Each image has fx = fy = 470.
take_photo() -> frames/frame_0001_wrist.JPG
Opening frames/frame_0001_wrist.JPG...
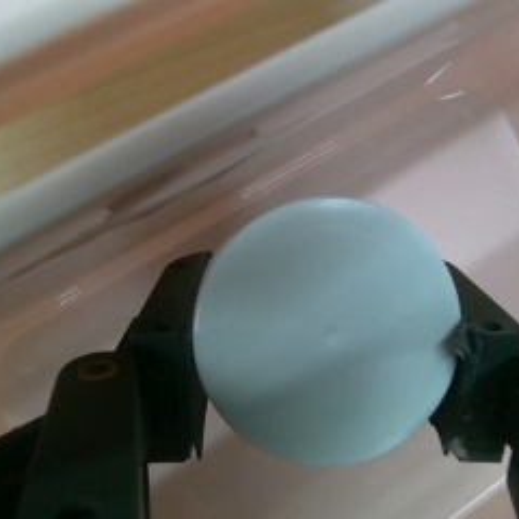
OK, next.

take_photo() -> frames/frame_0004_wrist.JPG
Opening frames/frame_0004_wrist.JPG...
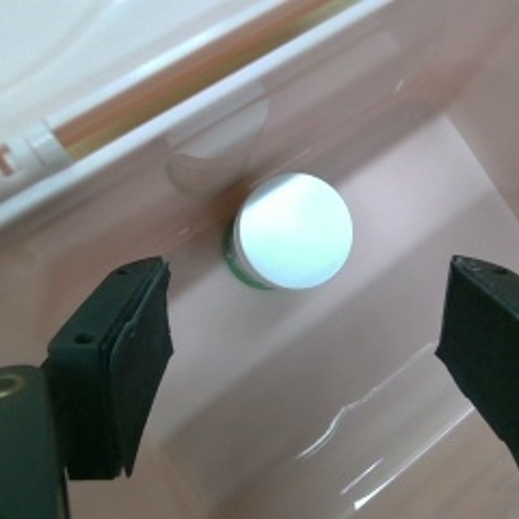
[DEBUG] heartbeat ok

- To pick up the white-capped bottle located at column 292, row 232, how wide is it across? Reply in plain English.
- I'd put it at 1.7 inches.
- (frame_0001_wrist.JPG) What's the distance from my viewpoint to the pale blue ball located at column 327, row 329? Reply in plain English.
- I'd say 3.0 inches.
